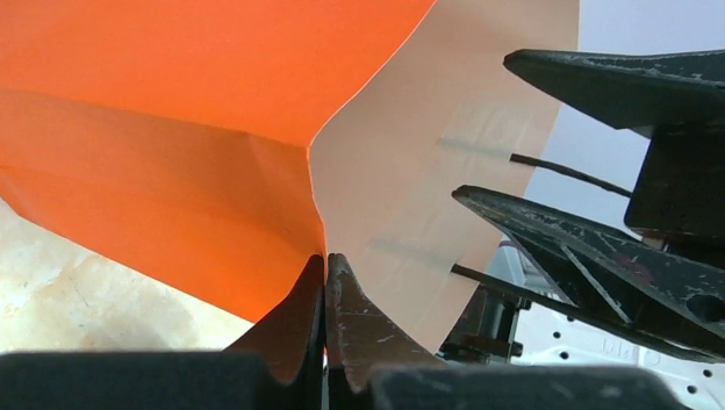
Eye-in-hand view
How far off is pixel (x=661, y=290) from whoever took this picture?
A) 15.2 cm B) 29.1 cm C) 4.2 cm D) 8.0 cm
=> A)
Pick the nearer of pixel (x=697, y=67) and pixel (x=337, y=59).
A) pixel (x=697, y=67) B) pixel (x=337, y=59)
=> B)
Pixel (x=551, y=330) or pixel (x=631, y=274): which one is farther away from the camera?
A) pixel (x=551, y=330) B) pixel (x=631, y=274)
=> A)
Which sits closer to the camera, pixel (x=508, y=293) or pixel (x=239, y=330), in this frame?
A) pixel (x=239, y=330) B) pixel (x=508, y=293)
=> A)
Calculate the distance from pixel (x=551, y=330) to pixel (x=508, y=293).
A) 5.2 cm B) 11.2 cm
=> A)
